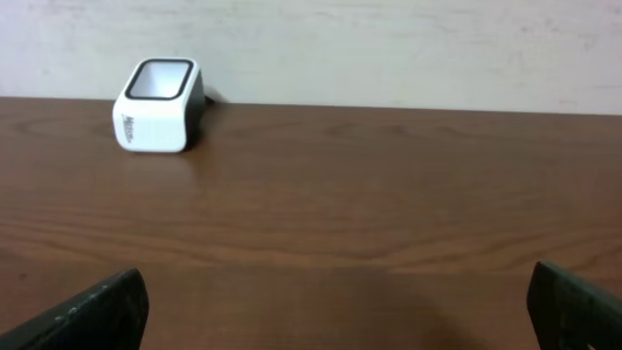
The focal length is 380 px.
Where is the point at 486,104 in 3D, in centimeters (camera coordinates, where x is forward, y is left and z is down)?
(57.0, -27.3, -10.9)

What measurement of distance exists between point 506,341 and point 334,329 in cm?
11.8

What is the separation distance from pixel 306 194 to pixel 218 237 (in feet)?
0.333

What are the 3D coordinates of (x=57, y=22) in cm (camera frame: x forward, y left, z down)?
(55.6, 36.5, -22.0)

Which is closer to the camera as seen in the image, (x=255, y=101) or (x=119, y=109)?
(x=119, y=109)

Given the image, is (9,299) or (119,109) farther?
(119,109)

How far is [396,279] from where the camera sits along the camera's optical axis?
11.90 inches

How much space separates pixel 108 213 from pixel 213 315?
173 mm

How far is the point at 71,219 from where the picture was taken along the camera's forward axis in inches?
14.73

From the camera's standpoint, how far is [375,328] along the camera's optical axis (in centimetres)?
26.7

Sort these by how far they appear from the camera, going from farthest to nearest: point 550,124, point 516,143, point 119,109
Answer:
point 550,124 > point 516,143 > point 119,109

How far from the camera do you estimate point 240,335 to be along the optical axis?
0.876ft

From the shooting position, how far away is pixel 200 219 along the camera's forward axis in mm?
371

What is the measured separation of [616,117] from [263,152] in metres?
0.540

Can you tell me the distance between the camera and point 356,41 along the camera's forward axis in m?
0.536

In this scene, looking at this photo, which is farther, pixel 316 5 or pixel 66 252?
pixel 316 5

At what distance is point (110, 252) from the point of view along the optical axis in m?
0.337

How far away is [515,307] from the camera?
0.907ft

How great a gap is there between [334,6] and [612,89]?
435mm

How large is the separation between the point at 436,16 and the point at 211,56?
0.330 metres

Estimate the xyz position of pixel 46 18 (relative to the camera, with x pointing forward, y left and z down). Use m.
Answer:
(0.553, 0.379, -0.225)

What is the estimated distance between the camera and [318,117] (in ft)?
1.827

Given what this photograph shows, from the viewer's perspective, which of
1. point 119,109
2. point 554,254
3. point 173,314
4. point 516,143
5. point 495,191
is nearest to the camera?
point 173,314
